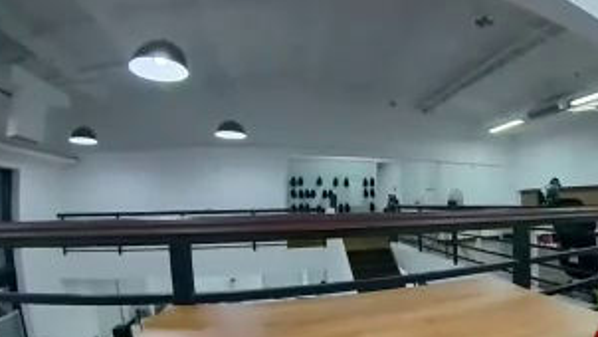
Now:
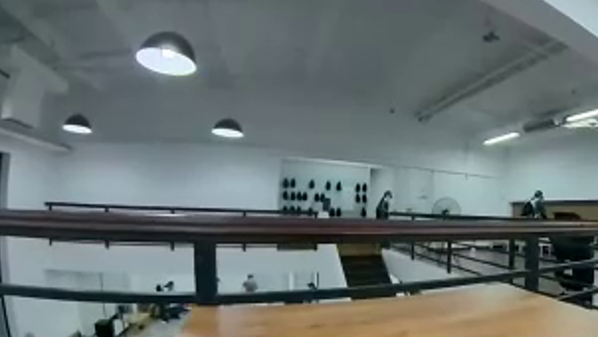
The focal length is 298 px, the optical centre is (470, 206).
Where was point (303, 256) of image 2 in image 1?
[312, 253]
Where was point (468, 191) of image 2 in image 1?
[475, 181]
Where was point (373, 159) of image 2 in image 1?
[379, 153]
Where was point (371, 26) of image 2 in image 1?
[364, 20]
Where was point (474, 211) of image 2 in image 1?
[481, 200]
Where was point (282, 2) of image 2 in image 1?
[273, 3]
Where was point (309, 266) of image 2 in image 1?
[319, 263]
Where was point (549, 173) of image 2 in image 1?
[557, 159]
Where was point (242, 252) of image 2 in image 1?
[252, 251]
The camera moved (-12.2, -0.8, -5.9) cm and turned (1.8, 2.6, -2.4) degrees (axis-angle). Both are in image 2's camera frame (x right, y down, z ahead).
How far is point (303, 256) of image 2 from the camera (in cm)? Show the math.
In image 1: (312, 253)
Lens distortion: too large to triangulate
Depth by eye ~ 541.2 cm
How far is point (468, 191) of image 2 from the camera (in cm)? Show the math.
In image 1: (475, 181)
Lens distortion: small
Corrected for the turn = (475, 181) rotated by (-1.8, -2.6, 2.4) degrees = (462, 190)
Parallax in x = 462 - 468 = -6 px, too small to triangulate
Depth by eye ~ 565.4 cm
